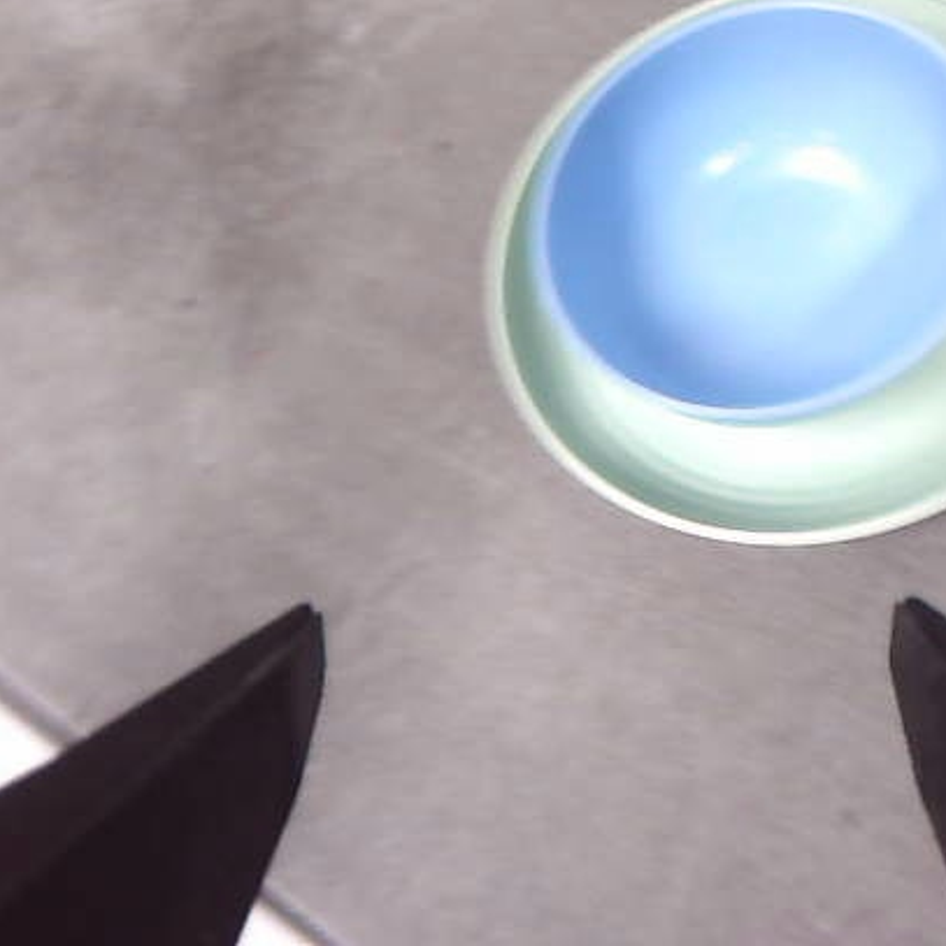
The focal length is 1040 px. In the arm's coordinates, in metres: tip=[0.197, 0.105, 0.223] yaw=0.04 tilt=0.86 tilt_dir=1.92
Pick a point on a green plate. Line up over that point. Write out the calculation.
Green plate: at (879, 463)
Where the gripper would land: (835, 781)
Error right in the image ≈ 0.022 m
Error up in the image ≈ 0.090 m
Image right, in the arm's axes = (cos(yaw), sin(yaw)) = (cos(0.04), sin(0.04)) = (0.999, 0.040)
Image up, in the arm's axes = (-sin(yaw), cos(yaw)) = (-0.040, 0.999)
Move = error right · image right + error up · image up = 0.022 · (0.999, 0.040) + 0.090 · (-0.040, 0.999) = (0.018, 0.091) m
Target = tip + move = (0.197, 0.105) + (0.018, 0.091) = (0.215, 0.196) m
Distance to move = √(0.018² + 0.091²) = 0.093 m
Already lined up (within 0.02 m)? 0.093 ≥ 0.02, so no
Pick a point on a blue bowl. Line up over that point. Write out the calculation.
Blue bowl: at (770, 203)
Where the gripper would land: (835, 781)
Error right in the image ≈ -0.006 m
Error up in the image ≈ 0.192 m
Image right, in the arm's axes = (cos(yaw), sin(yaw)) = (cos(0.04), sin(0.04)) = (0.999, 0.040)
Image up, in the arm's axes = (-sin(yaw), cos(yaw)) = (-0.040, 0.999)
Move = error right · image right + error up · image up = -0.006 · (0.999, 0.040) + 0.192 · (-0.040, 0.999) = (-0.014, 0.192) m
Target = tip + move = (0.197, 0.105) + (-0.014, 0.192) = (0.183, 0.297) m
Distance to move = √((-0.014)² + 0.192²) = 0.193 m
Already lined up (within 0.02 m)? 0.193 ≥ 0.02, so no
